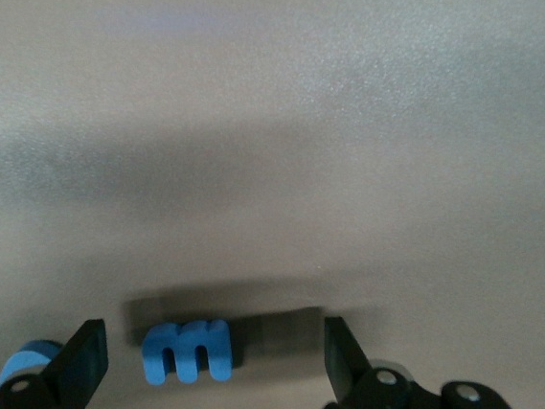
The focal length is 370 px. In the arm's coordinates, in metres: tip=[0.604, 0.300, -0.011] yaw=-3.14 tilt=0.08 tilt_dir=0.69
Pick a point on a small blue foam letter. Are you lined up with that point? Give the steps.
Small blue foam letter: at (187, 350)
Where the gripper would land: (216, 323)
Gap right in the image ≈ -0.010 m
Gap up in the image ≈ -0.003 m
Image right, in the arm's axes = (cos(yaw), sin(yaw)) = (cos(-3.14), sin(-3.14)) = (-1.000, -0.002)
Image up, in the arm's axes = (-sin(yaw), cos(yaw)) = (0.002, -1.000)
Move = gap right × image right + gap up × image up = -0.010 × (-1.000, -0.002) + (-0.003) × (0.002, -1.000) = (0.010, 0.003) m
New position = tip + move = (0.604, 0.300) + (0.010, 0.003) = (0.614, 0.303) m
Distance to move = √(0.010² + 0.003²) = 0.010 m
Lined up (within 0.02 m)? 0.010 < 0.02, so yes
